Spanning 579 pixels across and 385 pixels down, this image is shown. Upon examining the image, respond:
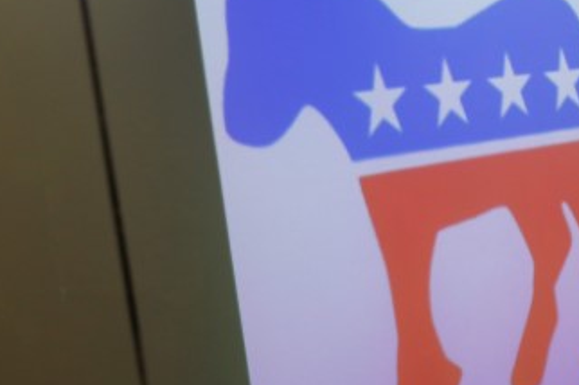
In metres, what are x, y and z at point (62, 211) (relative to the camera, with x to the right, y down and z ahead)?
(-0.41, 0.04, 2.44)

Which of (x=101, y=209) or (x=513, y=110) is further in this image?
(x=513, y=110)

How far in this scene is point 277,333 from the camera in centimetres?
268

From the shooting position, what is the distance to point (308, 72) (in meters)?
2.80

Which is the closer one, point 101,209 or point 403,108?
point 101,209

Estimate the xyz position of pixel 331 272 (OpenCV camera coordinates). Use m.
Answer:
(0.09, 0.17, 2.78)

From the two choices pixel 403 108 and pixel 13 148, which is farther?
pixel 403 108

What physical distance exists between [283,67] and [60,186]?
0.56 m

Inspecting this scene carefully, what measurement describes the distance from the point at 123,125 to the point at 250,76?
12.1 inches

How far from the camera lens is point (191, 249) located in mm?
2602

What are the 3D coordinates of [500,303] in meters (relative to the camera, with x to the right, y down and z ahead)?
(0.49, 0.26, 3.10)

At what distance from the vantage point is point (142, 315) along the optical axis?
2.54m

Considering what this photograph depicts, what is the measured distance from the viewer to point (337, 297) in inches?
110

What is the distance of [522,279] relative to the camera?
10.3 feet

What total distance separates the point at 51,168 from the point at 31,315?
0.26 metres

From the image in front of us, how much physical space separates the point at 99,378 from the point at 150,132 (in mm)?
473

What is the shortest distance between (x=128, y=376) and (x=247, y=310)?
29 centimetres

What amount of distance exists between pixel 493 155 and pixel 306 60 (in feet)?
1.90

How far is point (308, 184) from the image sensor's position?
109 inches

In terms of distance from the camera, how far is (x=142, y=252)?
8.35 ft

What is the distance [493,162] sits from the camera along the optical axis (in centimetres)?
312
